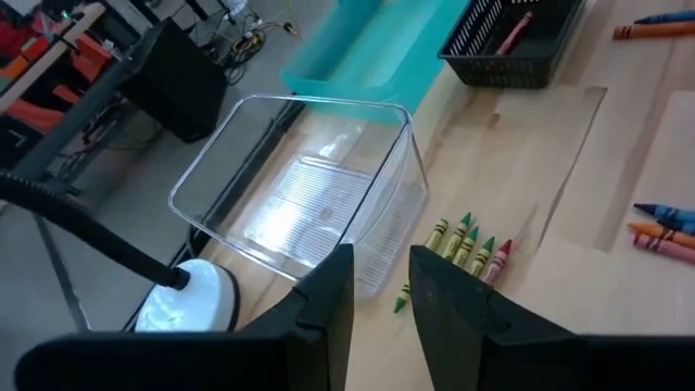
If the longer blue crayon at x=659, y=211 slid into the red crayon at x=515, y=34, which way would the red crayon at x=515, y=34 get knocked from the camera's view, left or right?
Left.
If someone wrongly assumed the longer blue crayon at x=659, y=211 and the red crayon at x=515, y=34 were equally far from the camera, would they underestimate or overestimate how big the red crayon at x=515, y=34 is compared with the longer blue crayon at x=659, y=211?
Underestimate.
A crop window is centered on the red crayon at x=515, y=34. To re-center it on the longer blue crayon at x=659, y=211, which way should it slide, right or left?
Right.
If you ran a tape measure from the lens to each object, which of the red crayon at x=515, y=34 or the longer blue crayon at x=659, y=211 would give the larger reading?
The red crayon.
